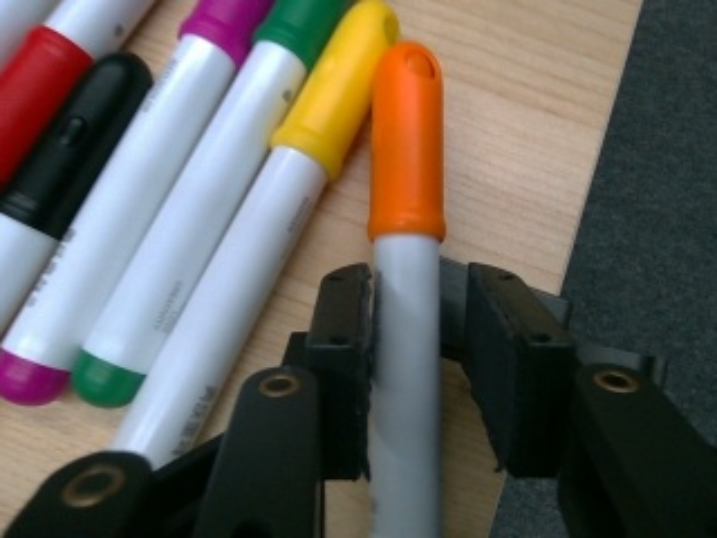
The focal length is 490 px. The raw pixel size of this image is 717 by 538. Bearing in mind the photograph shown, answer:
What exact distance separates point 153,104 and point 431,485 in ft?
0.331

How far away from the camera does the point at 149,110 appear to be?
0.113 m

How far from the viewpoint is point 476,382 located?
0.085 m

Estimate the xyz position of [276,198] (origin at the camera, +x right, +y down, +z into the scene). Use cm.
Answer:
(-1.8, -1.6, 10.8)

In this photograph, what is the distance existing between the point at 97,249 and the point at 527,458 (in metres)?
0.094

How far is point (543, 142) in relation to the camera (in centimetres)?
12.9

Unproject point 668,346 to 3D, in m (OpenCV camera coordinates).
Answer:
(0.502, 0.125, 0.765)

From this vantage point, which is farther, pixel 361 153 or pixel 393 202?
pixel 361 153

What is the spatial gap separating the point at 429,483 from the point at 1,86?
4.95 inches

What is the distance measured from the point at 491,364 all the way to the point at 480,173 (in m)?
0.064

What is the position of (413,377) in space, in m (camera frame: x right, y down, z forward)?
(0.009, 0.019, 0.083)

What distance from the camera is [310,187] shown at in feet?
0.368

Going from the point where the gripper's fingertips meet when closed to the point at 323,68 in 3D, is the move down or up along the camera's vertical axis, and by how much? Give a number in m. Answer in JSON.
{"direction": "up", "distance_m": 0.054}

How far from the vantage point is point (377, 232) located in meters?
0.090

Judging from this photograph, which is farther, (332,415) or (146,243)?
(146,243)

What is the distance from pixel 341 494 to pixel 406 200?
67 mm

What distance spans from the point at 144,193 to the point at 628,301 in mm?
833

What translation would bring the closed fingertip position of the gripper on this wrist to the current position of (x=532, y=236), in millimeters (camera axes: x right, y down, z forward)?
(32, -15, 11)

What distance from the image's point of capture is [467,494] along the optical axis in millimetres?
109

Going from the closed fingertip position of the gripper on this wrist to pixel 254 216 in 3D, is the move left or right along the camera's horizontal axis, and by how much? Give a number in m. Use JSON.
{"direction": "left", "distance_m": 0.035}

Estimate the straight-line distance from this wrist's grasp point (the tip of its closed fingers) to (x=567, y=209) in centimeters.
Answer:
4.9

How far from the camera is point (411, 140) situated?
0.293ft

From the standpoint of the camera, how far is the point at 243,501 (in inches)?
1.93

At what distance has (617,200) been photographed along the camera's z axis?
817 millimetres

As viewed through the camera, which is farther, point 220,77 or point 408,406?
point 220,77

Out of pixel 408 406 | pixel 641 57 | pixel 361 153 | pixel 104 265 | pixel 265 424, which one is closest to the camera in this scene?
pixel 265 424

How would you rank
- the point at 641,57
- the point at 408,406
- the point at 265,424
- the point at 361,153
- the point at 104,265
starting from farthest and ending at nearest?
the point at 641,57, the point at 361,153, the point at 104,265, the point at 408,406, the point at 265,424
